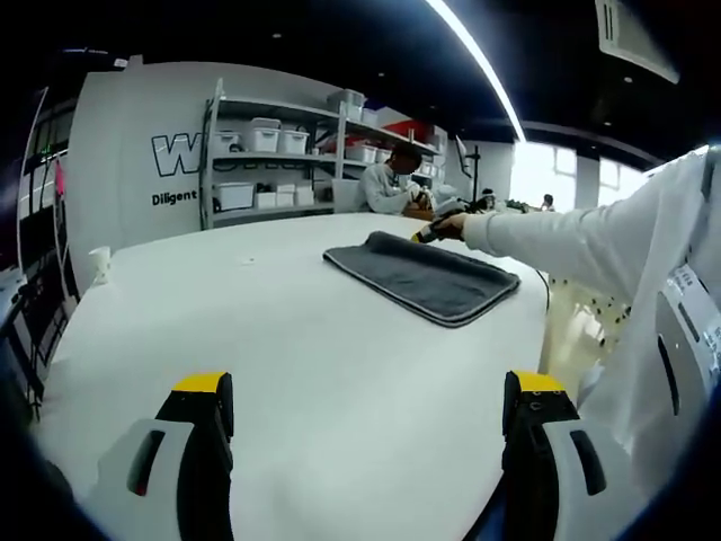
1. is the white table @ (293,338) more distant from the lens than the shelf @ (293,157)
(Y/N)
N
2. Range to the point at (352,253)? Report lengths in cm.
56.8 cm
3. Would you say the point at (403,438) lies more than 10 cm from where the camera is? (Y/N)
Y
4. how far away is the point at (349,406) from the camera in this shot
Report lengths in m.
0.185 m
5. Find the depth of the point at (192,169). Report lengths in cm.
187.9 cm
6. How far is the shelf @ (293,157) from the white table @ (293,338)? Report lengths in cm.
229.2 cm
